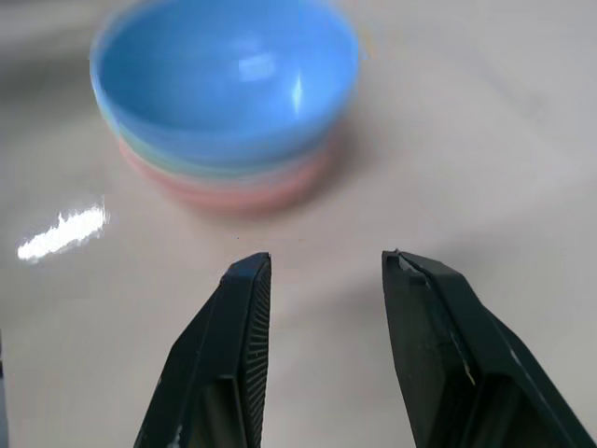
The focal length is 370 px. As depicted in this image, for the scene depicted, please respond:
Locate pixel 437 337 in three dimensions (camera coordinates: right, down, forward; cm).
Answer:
(2.5, 2.0, 6.3)

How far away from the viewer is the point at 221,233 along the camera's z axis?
22.0 cm

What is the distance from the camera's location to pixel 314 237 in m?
0.220

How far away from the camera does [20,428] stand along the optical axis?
17.5cm

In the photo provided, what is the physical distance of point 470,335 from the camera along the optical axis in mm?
61

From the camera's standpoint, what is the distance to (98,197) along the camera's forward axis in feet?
0.791

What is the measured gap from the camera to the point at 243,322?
0.217 ft

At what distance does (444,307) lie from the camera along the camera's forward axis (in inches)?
2.62

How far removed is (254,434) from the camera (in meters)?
0.068

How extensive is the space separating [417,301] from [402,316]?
0.010 m

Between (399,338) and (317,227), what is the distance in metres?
0.145

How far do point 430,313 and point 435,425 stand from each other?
0.019 m

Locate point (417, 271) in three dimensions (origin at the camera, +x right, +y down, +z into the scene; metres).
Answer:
(0.027, 0.010, 0.079)

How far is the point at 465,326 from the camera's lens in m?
0.062

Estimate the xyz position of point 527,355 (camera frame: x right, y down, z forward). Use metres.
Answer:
(0.039, 0.022, 0.060)
